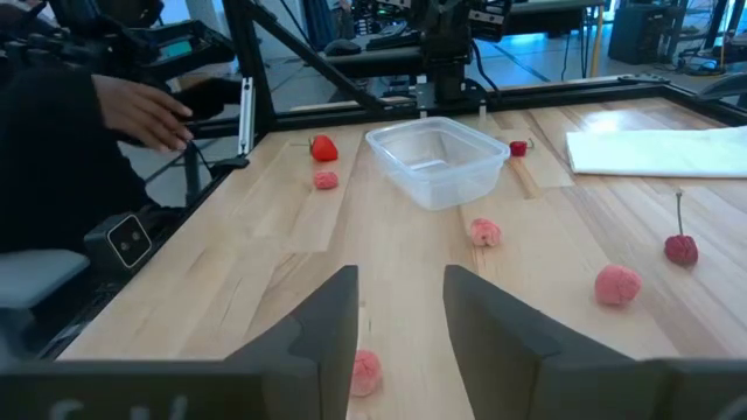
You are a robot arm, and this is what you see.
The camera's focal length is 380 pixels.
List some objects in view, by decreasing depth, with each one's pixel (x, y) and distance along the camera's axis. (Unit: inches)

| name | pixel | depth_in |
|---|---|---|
| red strawberry | [322, 148] | 22.5 |
| clear plastic container | [440, 162] | 20.5 |
| white cloth | [718, 152] | 17.1 |
| red cherry | [681, 249] | 11.8 |

